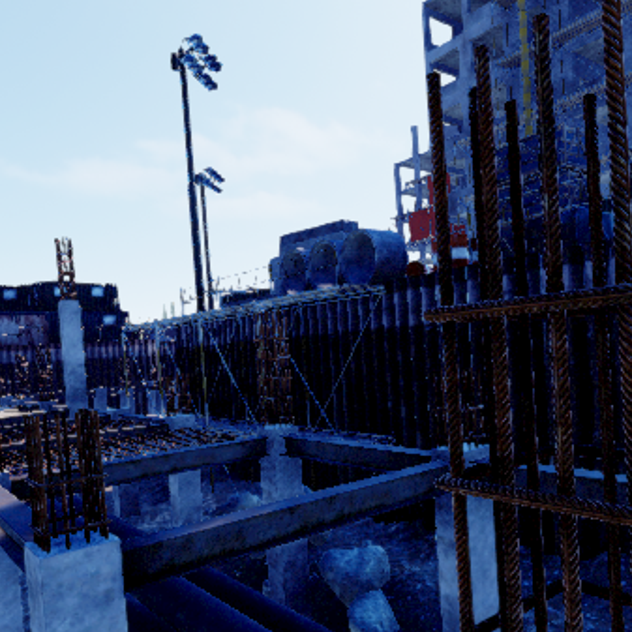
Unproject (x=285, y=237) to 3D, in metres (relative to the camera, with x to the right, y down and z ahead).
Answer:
(-1.12, -3.30, 27.06)

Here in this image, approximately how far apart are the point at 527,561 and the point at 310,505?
7.17m

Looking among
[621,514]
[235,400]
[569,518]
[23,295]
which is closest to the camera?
[621,514]

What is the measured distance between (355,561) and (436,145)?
11650 millimetres

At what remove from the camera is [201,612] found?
28.7 feet

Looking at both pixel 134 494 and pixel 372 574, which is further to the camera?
pixel 134 494

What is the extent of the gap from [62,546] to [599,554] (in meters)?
9.79

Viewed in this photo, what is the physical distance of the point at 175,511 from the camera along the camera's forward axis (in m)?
16.1

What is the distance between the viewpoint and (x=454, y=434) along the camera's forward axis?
1363 millimetres

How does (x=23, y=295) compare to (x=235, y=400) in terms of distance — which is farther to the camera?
(x=23, y=295)

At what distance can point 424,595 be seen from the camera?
11.1 m

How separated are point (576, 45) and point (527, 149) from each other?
2919 cm

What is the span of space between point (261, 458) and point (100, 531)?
6977 mm

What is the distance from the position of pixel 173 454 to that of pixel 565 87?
118 ft

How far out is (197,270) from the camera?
27092 mm

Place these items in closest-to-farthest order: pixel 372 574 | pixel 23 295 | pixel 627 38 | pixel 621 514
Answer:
pixel 621 514
pixel 372 574
pixel 627 38
pixel 23 295

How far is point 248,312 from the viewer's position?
70.9ft

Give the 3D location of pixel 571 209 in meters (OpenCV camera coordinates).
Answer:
(5.43, -2.23, 12.29)

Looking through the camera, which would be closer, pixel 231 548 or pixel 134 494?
pixel 231 548

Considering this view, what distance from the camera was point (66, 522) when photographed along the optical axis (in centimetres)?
514

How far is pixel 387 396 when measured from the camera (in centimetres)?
1595

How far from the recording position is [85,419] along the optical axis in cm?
560

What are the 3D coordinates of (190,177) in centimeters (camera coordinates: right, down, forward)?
(-514, -578, 2737)
